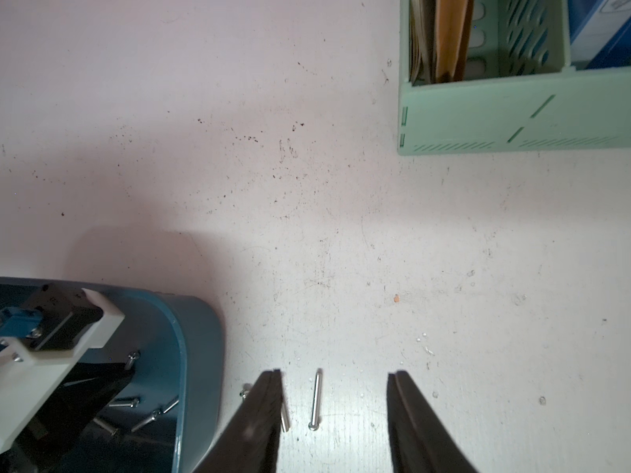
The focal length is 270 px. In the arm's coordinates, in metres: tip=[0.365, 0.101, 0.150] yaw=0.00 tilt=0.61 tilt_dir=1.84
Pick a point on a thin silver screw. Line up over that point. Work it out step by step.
Thin silver screw: at (314, 424)
Where the gripper would land: (370, 319)
Gap right in the picture ≈ -0.049 m
Gap up in the picture ≈ -0.085 m
Picture right, in the arm's axes = (cos(yaw), sin(yaw)) = (cos(0.00), sin(0.00)) = (1.000, 0.000)
Picture up, in the arm's axes = (-sin(yaw), cos(yaw)) = (0.000, 1.000)
Move = gap right × picture right + gap up × picture up = -0.049 × (1.000, 0.000) + (-0.085) × (0.000, 1.000) = (-0.049, -0.085) m
New position = tip + move = (0.365, 0.101) + (-0.049, -0.085) = (0.316, 0.016) m
Distance to move = √((-0.049)² + (-0.085)²) = 0.098 m
Lined up before the move (within 0.02 m)? 0.098 ≥ 0.02, so no
